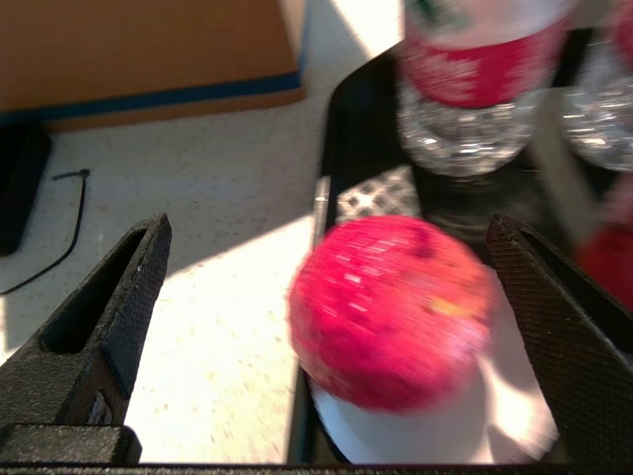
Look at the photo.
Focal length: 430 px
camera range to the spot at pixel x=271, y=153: 12 in.
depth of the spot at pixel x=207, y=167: 12 in.
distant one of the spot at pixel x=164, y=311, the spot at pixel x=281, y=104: The spot at pixel x=281, y=104.
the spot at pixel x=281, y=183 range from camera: 11 in.
